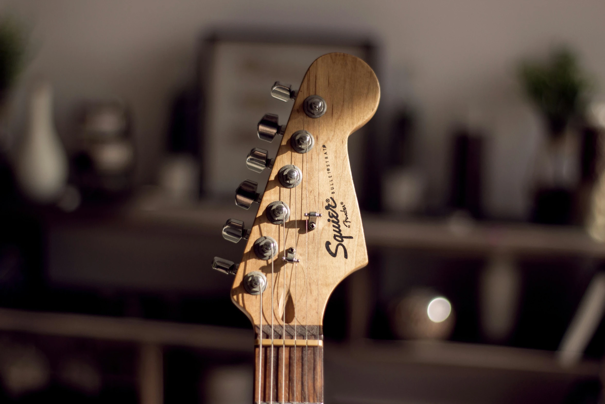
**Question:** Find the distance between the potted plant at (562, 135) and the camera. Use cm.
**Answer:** 147.8

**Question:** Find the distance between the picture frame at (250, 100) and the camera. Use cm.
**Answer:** 160.8

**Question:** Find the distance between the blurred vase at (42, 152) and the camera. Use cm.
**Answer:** 155.7

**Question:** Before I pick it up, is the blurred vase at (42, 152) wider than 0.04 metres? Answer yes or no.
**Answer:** yes

